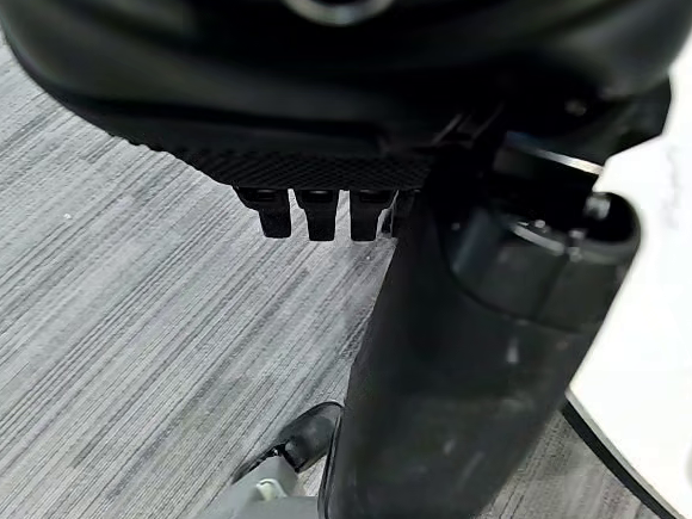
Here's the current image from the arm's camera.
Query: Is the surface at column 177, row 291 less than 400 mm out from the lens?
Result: No
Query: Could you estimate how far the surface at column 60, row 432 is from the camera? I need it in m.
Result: 0.527 m
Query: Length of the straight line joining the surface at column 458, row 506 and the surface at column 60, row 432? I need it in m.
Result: 0.673 m
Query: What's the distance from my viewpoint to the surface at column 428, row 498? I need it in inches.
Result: 2.6 in
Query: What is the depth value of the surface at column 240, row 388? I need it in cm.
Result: 57.0 cm
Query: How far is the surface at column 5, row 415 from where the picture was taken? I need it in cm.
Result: 52.7 cm
